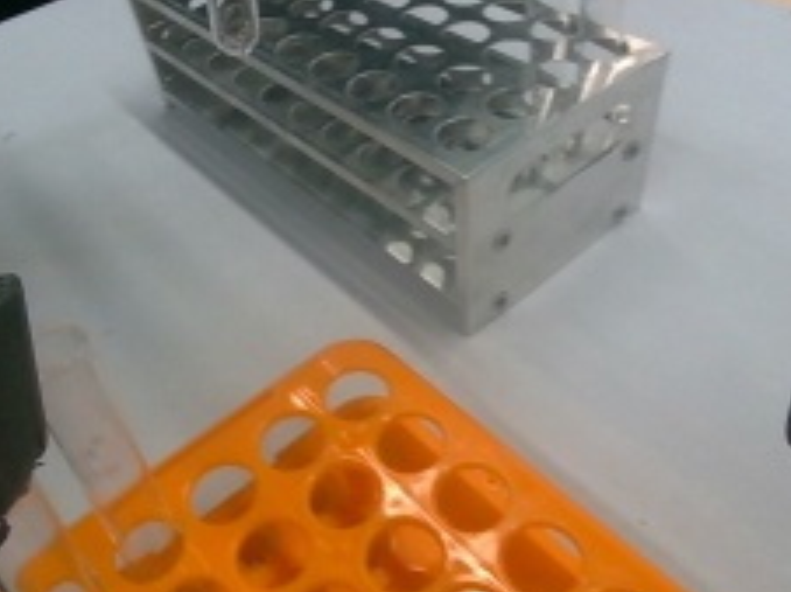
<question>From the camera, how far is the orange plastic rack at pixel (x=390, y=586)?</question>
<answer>17.6 centimetres.</answer>
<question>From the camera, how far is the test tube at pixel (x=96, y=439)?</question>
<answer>15.4 centimetres.</answer>
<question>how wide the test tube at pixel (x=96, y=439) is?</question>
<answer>1.3 centimetres.</answer>
